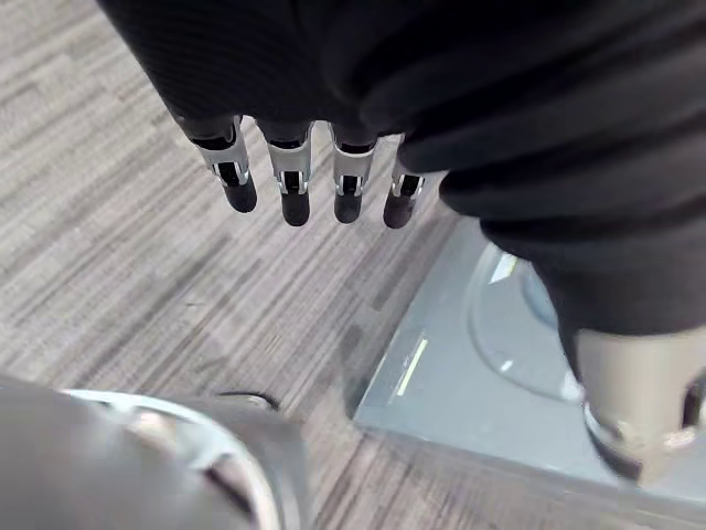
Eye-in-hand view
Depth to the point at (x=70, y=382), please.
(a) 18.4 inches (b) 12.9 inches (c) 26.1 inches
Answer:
(a) 18.4 inches
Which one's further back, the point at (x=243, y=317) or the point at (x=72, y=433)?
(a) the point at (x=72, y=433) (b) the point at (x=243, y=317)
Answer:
(b) the point at (x=243, y=317)
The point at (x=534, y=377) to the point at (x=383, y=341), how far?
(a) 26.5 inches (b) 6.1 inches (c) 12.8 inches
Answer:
(c) 12.8 inches
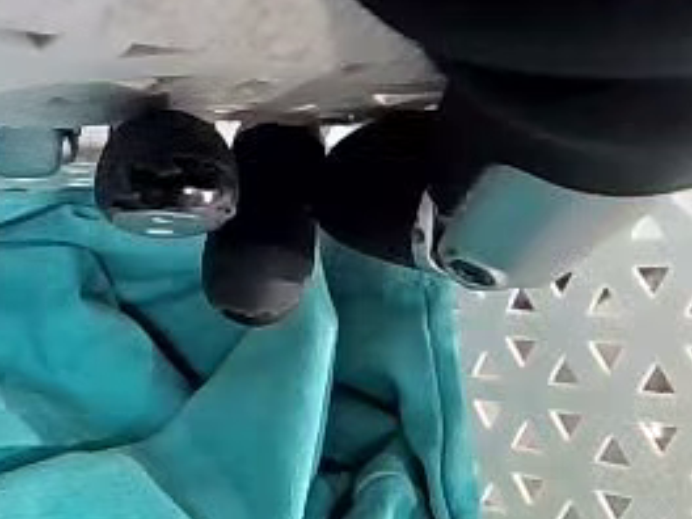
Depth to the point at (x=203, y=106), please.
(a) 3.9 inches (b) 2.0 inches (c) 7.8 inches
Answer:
(a) 3.9 inches
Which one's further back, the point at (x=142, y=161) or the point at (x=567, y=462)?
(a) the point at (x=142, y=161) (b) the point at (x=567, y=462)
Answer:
(b) the point at (x=567, y=462)
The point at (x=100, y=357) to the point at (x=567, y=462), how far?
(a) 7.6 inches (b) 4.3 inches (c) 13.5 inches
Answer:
(b) 4.3 inches
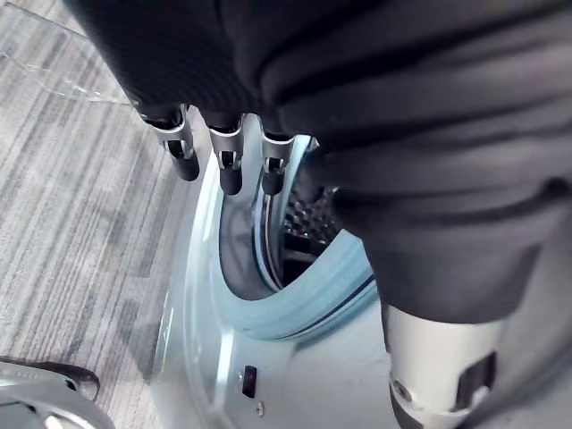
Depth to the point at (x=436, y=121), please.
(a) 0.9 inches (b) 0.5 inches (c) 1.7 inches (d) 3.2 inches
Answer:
(c) 1.7 inches
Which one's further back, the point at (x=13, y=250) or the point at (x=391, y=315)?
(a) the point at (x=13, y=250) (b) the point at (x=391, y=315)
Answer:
(a) the point at (x=13, y=250)
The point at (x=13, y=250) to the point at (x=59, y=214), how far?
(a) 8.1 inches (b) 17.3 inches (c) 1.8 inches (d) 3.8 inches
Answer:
(d) 3.8 inches
